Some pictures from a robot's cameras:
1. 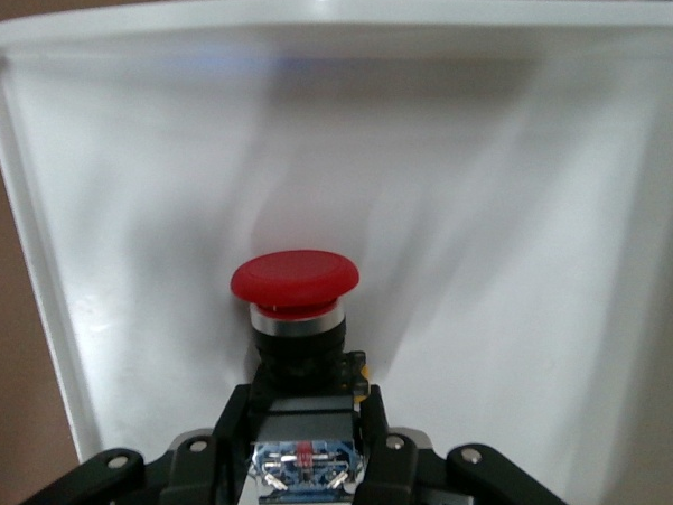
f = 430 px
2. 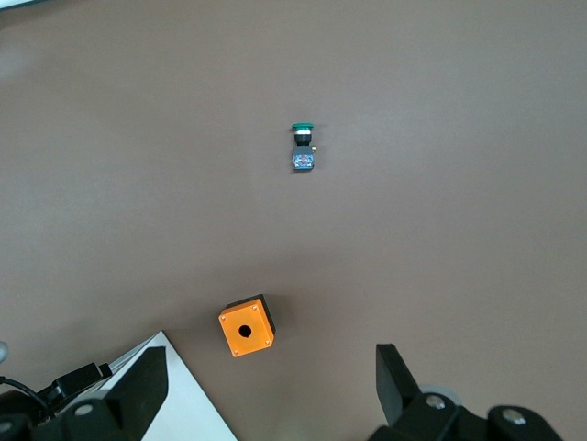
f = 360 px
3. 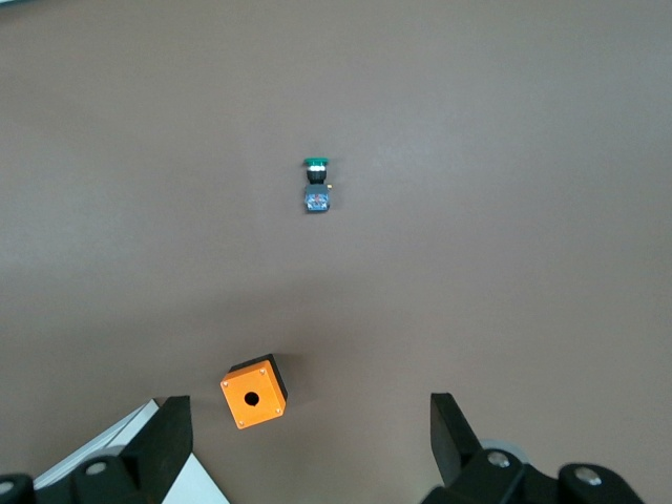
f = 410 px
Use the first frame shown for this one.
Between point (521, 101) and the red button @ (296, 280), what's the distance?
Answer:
0.099 m
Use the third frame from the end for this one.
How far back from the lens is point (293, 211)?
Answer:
0.144 m
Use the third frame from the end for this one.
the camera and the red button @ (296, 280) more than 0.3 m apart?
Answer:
no
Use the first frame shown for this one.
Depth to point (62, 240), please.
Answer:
0.134 m
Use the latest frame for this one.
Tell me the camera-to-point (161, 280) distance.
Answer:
0.646 m
